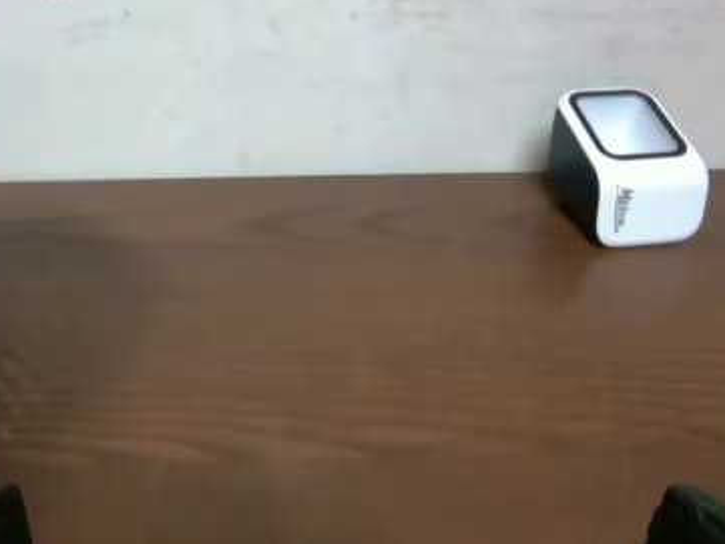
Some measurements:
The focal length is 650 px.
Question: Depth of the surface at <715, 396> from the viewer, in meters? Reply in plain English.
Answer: The surface at <715, 396> appears at a camera distance of 0.359 meters.

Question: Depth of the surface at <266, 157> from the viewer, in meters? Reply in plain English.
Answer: The surface at <266, 157> appears at a camera distance of 0.589 meters.

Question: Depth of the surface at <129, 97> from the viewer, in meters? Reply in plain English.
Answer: The surface at <129, 97> appears at a camera distance of 0.555 meters.

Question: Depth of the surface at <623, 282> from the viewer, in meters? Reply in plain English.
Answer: The surface at <623, 282> appears at a camera distance of 0.456 meters.

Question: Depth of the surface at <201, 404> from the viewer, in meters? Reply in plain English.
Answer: The surface at <201, 404> appears at a camera distance of 0.346 meters.

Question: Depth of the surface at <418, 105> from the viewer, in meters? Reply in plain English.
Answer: The surface at <418, 105> appears at a camera distance of 0.574 meters.

